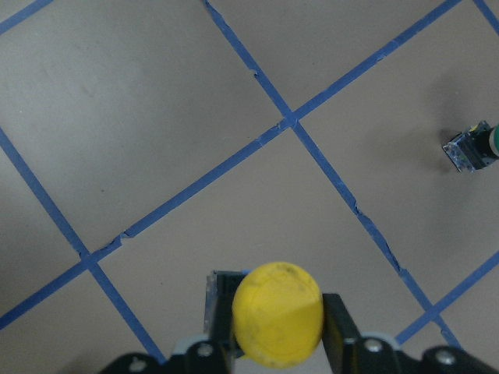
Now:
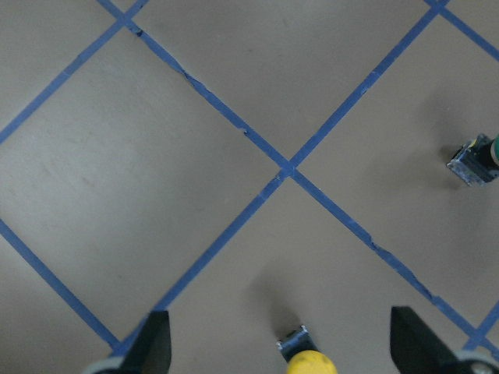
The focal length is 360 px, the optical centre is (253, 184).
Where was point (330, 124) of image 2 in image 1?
[340, 84]
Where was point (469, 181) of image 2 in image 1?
[460, 167]
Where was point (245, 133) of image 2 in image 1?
[255, 75]
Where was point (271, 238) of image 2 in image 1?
[260, 184]
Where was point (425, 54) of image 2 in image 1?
[446, 35]
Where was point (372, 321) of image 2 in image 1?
[340, 280]
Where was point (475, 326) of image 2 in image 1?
[433, 303]
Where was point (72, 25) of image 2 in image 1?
out of view
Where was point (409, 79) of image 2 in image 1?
[426, 57]
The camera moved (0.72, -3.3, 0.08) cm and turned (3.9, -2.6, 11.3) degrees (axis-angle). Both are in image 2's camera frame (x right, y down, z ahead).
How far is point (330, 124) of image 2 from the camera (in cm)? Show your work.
Match in image 1: (340, 84)
Lens distortion: small
With the camera's turn undone = (340, 84) rotated by (-3.9, 2.6, -11.3) degrees = (337, 92)
Parallax in y = 92 - 124 = -32 px
Pixels from centre = 92 - 184 = -92 px
Depth = (focal length * move down - pixels from centre * move ahead) / parallax = (360 * (-3.3) - (-92) * 0.08) / (-32) = (-1188 - (-7.36)) / (-32) = -1180.64 / (-32) = 36.9 cm
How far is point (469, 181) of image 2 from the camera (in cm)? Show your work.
Match in image 1: (460, 167)
Lens distortion: small
With the camera's turn undone = (460, 167) rotated by (-3.9, 2.6, -11.3) degrees = (476, 148)
Parallax in y = 148 - 181 = -33 px
Pixels from centre = 148 - 184 = -36 px
Depth = (focal length * move down - pixels from centre * move ahead) / parallax = (360 * (-3.3) - (-36) * 0.08) / (-33) = (-1188 - (-2.88)) / (-33) = -1185.12 / (-33) = 35.9 cm
